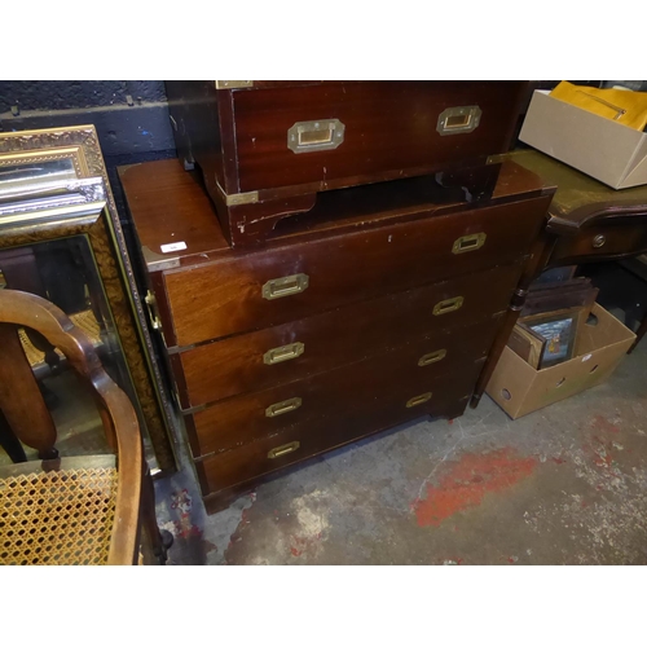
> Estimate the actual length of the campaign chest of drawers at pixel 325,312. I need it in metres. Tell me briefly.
At full length, the campaign chest of drawers at pixel 325,312 measures close to 0.9 metres.
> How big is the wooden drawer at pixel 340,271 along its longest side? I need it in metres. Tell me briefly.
The span of the wooden drawer at pixel 340,271 along its longest direction is 0.8 metres.
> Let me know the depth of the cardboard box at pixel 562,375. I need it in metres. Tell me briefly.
In camera coordinates, the cardboard box at pixel 562,375 has a depth of 2.0 metres.
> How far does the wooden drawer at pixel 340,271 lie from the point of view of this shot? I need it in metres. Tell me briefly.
The distance from the camera to the wooden drawer at pixel 340,271 is 1.3 metres.
